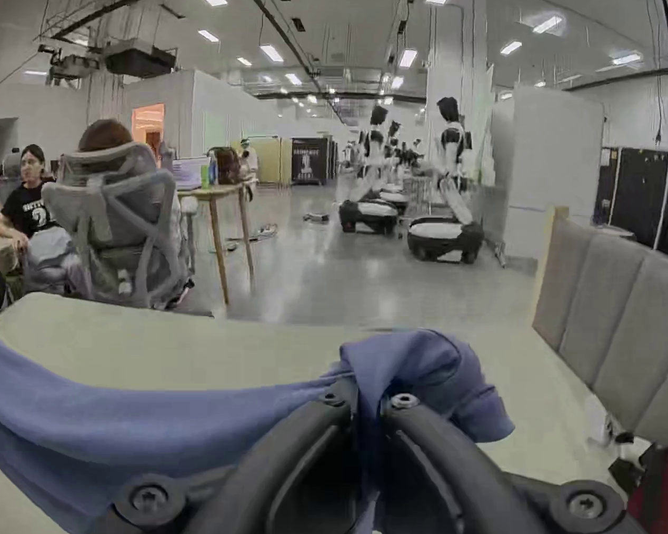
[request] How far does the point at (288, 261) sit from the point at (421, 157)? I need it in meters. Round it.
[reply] Best guess: 1.5 m.
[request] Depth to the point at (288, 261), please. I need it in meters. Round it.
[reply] 2.7 m or so.
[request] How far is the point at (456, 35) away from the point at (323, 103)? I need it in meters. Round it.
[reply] My estimate is 3.4 m.
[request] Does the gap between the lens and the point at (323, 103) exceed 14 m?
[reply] no
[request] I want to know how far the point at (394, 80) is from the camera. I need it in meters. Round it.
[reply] Around 5.9 m.
